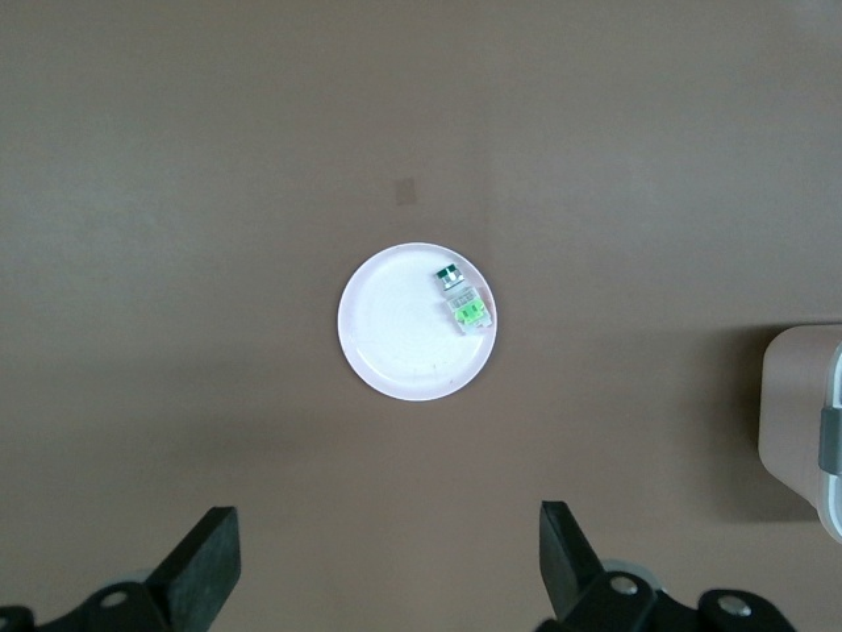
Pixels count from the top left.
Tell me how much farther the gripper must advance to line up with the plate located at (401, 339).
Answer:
44.8 cm.
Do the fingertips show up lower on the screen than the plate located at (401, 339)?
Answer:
Yes.
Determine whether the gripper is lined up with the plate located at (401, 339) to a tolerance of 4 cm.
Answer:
Yes.
